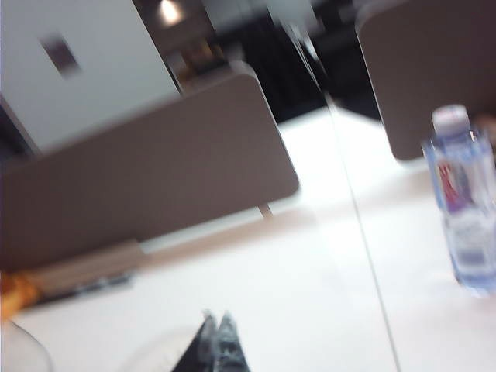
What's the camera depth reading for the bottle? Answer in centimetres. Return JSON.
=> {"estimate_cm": 36.2}
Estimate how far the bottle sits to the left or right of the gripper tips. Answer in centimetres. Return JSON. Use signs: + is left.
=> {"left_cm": -21.5}
